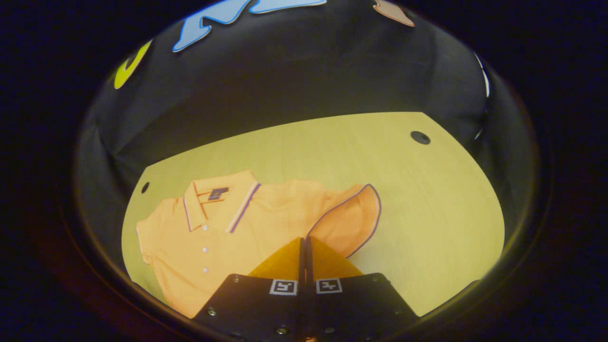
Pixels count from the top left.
1. Give me the range from the camera to the point at column 313, row 106. (Unit: centimetres)
37.0 cm
2. Report the depth value at the point at column 265, row 193. (Unit: centimetres)
24.8 cm
3. I want to know how far the point at column 313, row 106 is from the point at column 410, row 111. (Unit: centimetres)
33.6 cm
4. How far into the scene is the point at column 338, row 154, counting from the camera (centimetres)?
29.0 cm
5. The point at column 394, row 139: how much farther than the point at column 261, row 199 (centimetres)?
5.6 cm
6. How far away from the viewer does the point at column 331, row 150 sit (centimetres)?
30.1 cm
7. From the camera, how far is the point at column 410, row 111 (centimetres)?
38.2 cm
